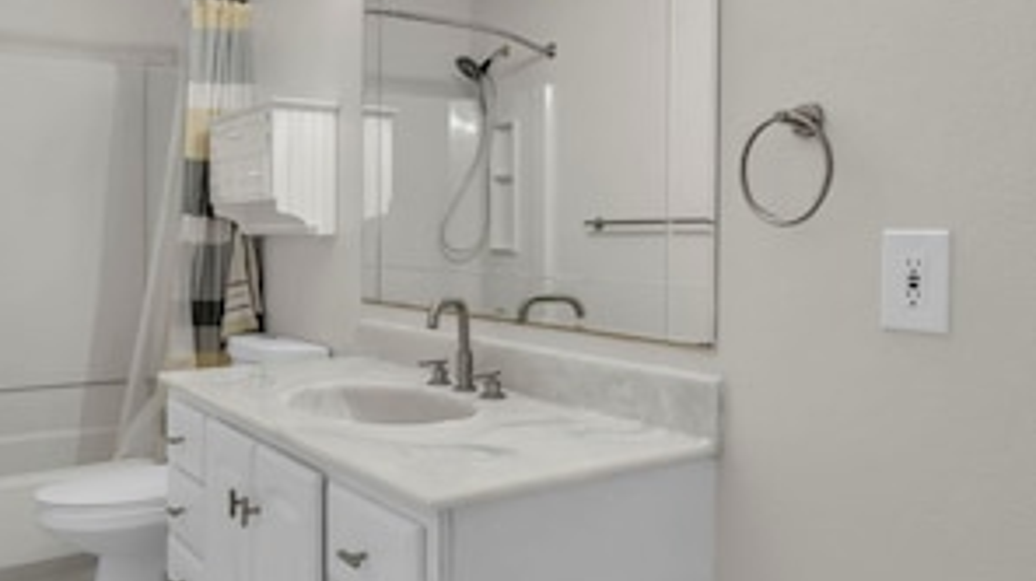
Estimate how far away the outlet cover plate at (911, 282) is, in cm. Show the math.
Edges: (914, 228), (914, 333)
Physical span ≈ 12.9 cm
Span in pixels = 333 - 228 = 105 px
Focal length ≈ 900 px
Distance = focal length * physical span / span in pixels = 900 * 12.9 / 105 = 110.6 cm
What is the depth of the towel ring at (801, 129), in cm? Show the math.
Edges: (787, 106), (787, 228)
Physical span ≈ 16.7 cm
Span in pixels = 228 - 106 = 122 px
Distance = focal length * physical span / span in pixels = 900 * 16.7 / 122 = 123.2 cm
